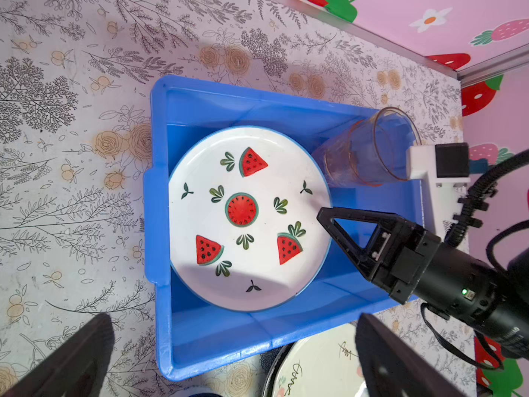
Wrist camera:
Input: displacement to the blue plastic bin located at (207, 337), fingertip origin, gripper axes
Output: To bring the fingertips to the blue plastic bin, the gripper must move 26 mm to the left, 151 mm down and 99 mm forward.
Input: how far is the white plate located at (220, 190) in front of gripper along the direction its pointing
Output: The fingertips would draw level with the white plate located at (220, 190) after a forward move of 198 mm.
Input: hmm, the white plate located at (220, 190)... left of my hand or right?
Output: To bring the tool in line with the white plate located at (220, 190), nudge it left.
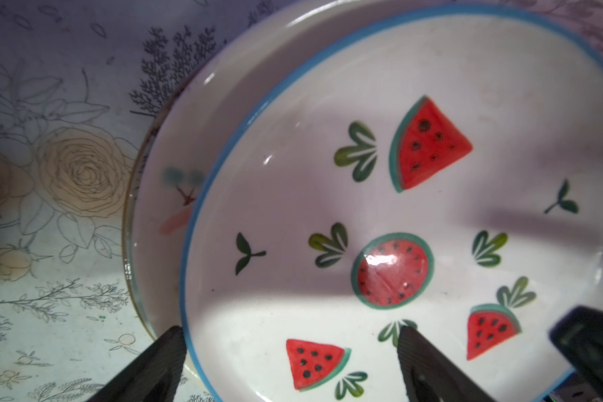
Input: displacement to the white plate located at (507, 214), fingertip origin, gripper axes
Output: To bring the fingertips to the white plate located at (507, 214), the gripper must move 103 mm to the right, 37 mm up and 33 mm forward.
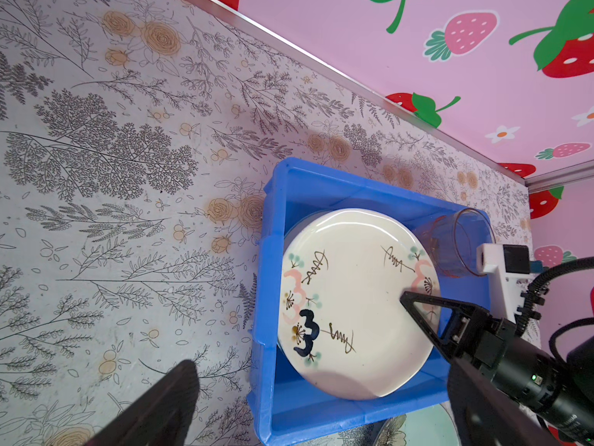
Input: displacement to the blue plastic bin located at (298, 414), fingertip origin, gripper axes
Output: To bring the fingertips to the blue plastic bin, the gripper must move 23 mm to the left, 174 mm down and 85 mm forward.
